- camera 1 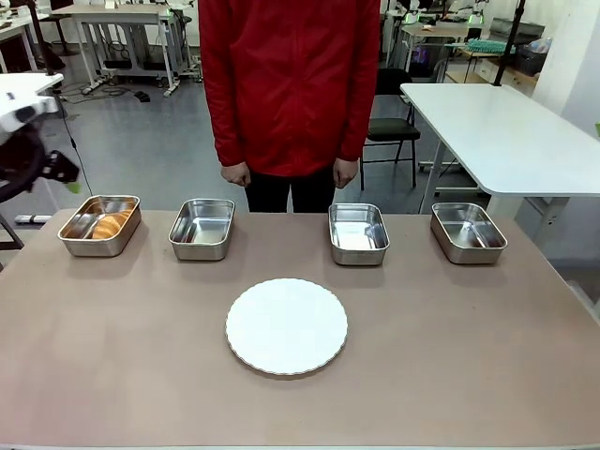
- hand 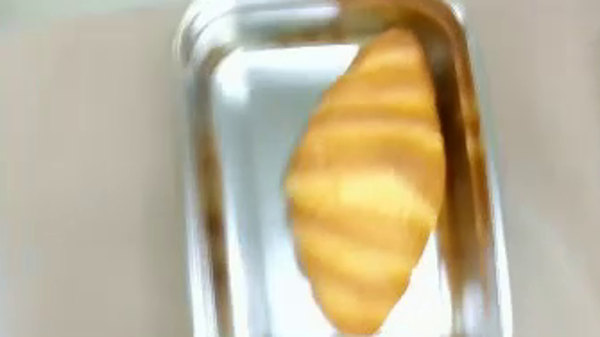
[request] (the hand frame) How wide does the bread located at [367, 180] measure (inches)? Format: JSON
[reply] {"value_in": 2.8}
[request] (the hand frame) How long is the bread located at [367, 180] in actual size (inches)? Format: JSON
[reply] {"value_in": 5.3}
